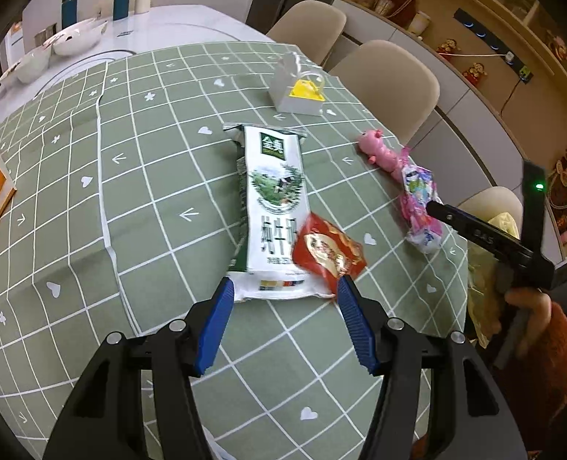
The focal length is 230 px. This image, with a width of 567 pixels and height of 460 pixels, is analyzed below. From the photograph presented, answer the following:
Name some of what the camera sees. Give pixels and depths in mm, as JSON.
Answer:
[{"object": "counter", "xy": [147, 221], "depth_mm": 162}]

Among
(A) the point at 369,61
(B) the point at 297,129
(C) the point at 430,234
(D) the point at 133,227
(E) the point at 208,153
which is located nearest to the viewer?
(D) the point at 133,227

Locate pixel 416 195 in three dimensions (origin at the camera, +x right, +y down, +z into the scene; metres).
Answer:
(0.165, -0.042, 0.242)

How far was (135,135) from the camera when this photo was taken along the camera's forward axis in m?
0.190

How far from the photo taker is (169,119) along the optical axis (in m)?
0.213

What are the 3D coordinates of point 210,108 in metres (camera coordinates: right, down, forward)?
(-0.090, -0.150, 0.239)

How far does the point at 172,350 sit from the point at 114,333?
0.028 m

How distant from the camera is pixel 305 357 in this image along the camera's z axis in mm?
158

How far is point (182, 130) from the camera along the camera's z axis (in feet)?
0.694

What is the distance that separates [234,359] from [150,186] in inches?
6.34

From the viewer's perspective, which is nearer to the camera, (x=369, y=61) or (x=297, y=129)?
(x=297, y=129)

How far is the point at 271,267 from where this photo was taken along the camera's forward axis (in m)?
0.153

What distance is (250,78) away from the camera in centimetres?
29.4

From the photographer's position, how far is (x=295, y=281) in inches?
6.22

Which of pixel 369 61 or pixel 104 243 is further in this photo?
pixel 369 61

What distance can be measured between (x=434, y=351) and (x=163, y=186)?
0.717ft

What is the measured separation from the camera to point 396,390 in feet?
0.147

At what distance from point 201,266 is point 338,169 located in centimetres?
19.0
